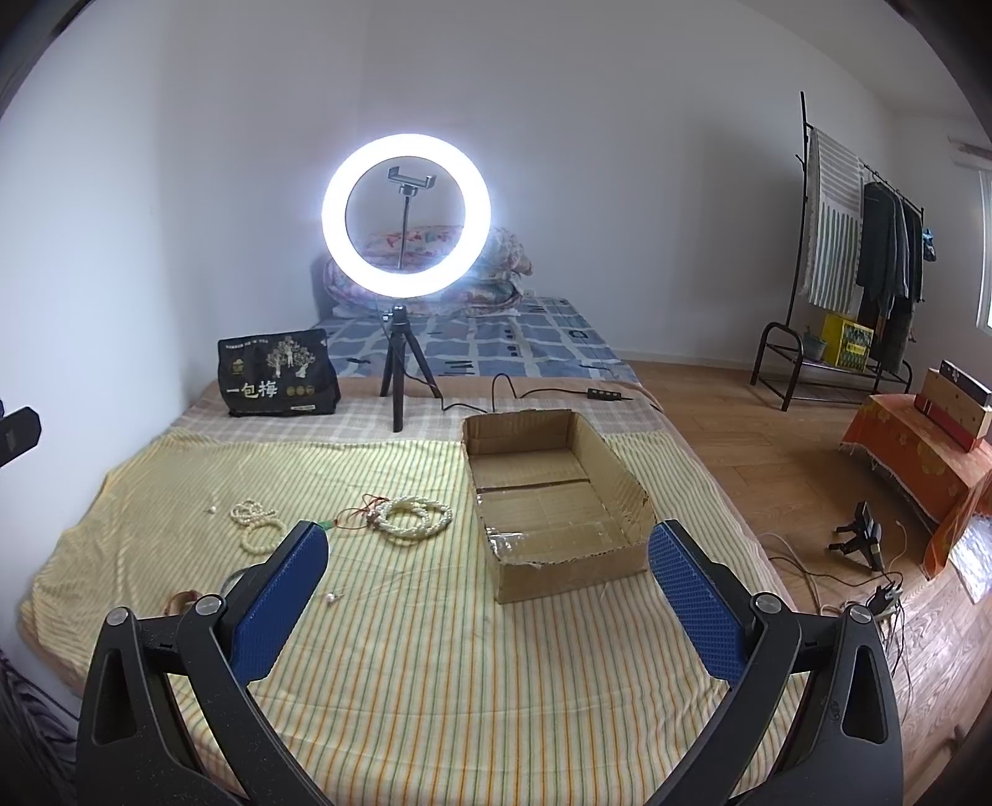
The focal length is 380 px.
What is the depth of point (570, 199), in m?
1.566
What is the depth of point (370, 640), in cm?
28.4
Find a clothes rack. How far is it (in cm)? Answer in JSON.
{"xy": [793, 354], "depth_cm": 148.4}
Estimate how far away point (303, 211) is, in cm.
107.7
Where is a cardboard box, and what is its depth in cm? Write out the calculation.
Location: (566, 519)
Endpoints: (476, 513), (634, 478)
Size in the image = √((634 − 476)² + (513 − 478)²) = 162 px
Physical size ≈ 18.7 cm
Distance = focal length × physical size / size in the image = 380 × 18.7 / 162 = 43.9 cm
